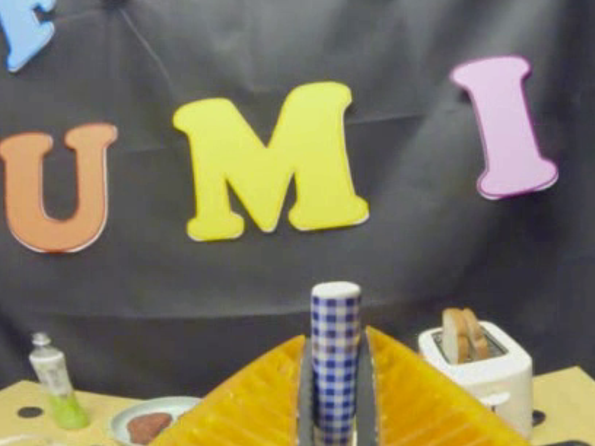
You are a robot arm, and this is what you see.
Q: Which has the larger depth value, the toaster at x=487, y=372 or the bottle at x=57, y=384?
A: I think the bottle.
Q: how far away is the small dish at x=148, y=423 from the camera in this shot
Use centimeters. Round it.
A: About 72 cm from the camera.
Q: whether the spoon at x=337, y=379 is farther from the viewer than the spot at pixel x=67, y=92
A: No.
